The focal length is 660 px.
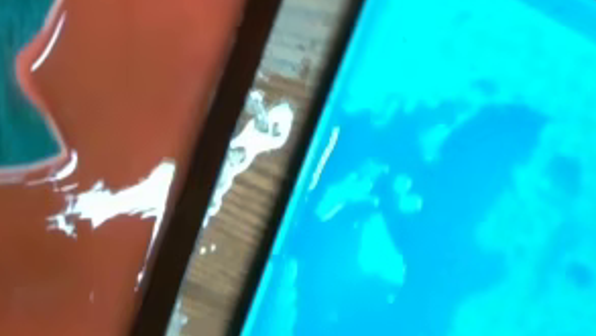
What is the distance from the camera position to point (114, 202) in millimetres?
314

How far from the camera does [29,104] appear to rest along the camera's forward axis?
27.7 cm

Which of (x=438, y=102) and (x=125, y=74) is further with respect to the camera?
(x=438, y=102)

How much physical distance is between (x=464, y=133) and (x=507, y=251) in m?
0.074

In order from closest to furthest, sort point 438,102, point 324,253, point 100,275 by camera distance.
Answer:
point 100,275
point 324,253
point 438,102

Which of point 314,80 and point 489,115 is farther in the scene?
point 489,115

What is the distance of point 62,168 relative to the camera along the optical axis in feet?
0.972

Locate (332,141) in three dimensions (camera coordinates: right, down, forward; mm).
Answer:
(17, -14, 363)

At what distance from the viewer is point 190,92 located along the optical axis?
330mm

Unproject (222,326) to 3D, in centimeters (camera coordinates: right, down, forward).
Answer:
(-3.9, 8.3, 34.1)

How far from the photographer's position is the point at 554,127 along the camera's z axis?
0.423 metres

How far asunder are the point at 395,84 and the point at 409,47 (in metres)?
0.022

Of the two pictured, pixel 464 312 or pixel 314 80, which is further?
pixel 464 312

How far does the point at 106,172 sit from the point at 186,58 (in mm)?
69

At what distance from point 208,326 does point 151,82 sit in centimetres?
12.8

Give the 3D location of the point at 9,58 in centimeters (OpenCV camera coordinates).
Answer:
(-12.4, -4.8, 27.0)

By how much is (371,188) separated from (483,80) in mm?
93

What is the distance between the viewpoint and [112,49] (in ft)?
1.029

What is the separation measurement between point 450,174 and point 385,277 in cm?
7.0

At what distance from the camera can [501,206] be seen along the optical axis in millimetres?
408

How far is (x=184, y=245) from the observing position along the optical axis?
12.52 inches

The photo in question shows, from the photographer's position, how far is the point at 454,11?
0.395 metres

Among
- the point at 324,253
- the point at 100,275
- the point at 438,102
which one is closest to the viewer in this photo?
the point at 100,275
